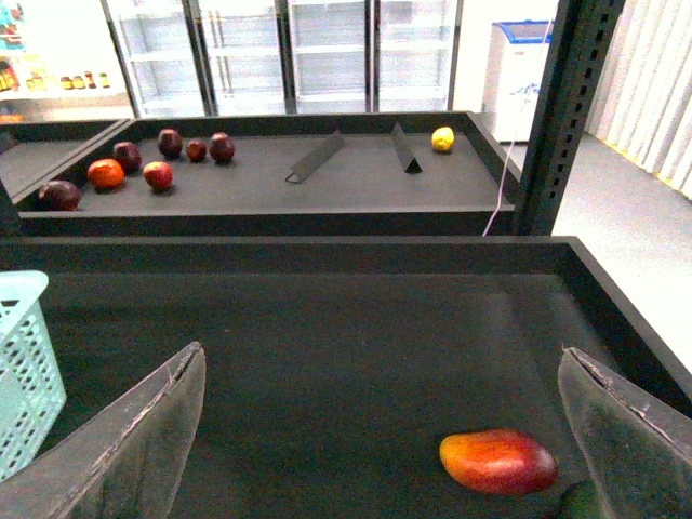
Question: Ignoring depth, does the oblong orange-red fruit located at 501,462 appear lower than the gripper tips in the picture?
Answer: Yes.

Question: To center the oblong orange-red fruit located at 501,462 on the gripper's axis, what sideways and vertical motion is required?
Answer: Right 15.6 centimetres, down 34.1 centimetres.

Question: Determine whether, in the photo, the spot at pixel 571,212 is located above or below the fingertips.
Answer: Above.

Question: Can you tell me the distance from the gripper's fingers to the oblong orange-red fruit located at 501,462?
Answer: About 43.2 centimetres.

